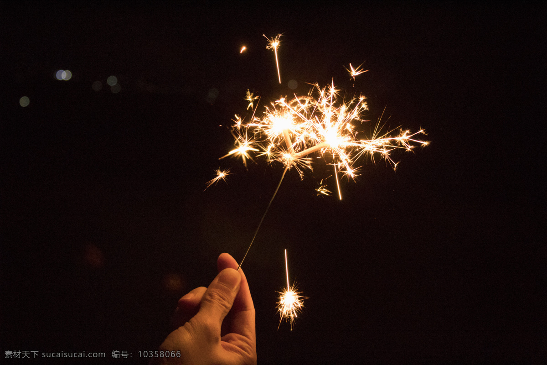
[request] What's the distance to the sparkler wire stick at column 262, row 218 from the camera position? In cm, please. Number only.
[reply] 26.0
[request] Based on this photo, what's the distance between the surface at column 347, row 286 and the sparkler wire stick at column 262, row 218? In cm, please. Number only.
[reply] 9.9
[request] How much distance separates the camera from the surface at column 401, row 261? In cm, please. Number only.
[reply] 26.0
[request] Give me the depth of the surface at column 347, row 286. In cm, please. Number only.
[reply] 25.5
